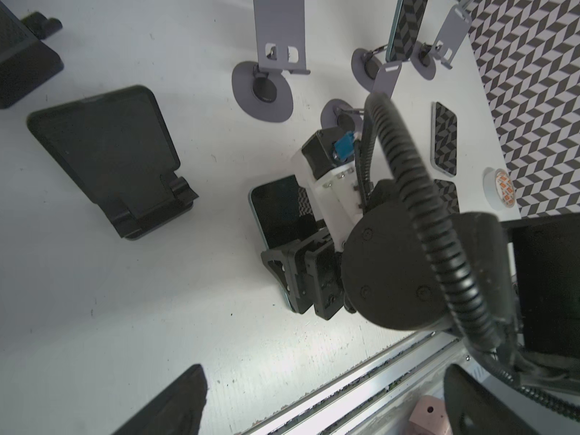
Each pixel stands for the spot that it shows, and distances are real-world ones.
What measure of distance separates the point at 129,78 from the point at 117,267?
18.8cm

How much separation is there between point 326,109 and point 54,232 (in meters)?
0.348

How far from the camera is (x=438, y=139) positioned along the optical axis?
478mm

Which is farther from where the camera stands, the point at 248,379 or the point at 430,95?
the point at 430,95

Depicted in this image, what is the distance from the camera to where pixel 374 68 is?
45.2 centimetres

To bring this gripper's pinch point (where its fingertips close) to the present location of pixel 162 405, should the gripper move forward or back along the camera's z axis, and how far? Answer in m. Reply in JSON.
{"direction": "back", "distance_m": 0.018}

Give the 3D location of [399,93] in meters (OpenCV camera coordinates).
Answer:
(0.218, -0.227, 0.475)

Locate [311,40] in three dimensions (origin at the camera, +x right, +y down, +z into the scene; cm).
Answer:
(4.0, -26.7, 41.5)

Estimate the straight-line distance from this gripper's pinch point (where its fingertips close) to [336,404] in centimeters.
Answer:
25.6

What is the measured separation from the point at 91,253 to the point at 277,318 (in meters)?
0.189

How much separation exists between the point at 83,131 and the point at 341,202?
7.13 inches

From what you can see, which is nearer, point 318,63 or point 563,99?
point 318,63

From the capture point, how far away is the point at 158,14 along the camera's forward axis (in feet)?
1.062

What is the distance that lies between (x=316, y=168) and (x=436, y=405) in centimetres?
34.5

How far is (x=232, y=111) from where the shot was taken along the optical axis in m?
0.329

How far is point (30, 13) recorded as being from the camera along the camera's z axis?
224mm

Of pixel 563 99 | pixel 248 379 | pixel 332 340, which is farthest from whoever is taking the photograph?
pixel 563 99

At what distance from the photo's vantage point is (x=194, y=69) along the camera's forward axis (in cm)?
32.4

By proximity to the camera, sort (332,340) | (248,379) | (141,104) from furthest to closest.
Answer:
1. (332,340)
2. (248,379)
3. (141,104)

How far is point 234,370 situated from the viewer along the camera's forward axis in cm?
25.7

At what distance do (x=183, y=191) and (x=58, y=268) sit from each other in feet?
0.379

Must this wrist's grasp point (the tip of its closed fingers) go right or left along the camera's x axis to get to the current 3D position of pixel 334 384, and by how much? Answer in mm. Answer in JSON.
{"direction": "right", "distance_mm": 45}

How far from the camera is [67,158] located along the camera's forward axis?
18.5 cm

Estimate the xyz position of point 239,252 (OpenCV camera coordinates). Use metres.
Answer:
(-0.056, 0.040, 0.289)

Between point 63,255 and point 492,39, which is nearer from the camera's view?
point 63,255

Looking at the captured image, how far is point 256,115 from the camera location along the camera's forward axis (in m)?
0.341

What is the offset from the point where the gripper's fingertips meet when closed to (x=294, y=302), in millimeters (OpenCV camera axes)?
(-5, 18, 136)
